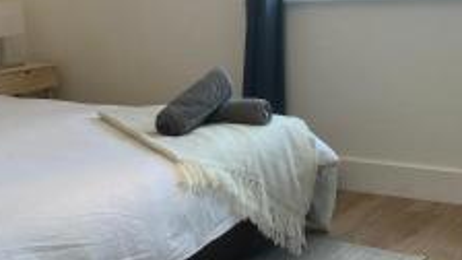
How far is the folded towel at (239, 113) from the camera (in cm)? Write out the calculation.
Edge pixels: (209, 116), (271, 119)
Actual span ~ 21.6 cm
Apparent span = sqrt((271 - 209)**2 + (119 - 116)**2) = 62 px
Focal length ~ 760 px
Depth = focal length * actual span / apparent span = 760 * 21.6 / 62 = 264.8 cm
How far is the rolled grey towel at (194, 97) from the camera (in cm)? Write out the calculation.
Edge pixels: (158, 133), (230, 78)
Actual span ~ 31.0 cm
Apparent span = sqrt((230 - 158)**2 + (133 - 78)**2) = 91 px
Depth = focal length * actual span / apparent span = 760 * 31.0 / 91 = 258.9 cm
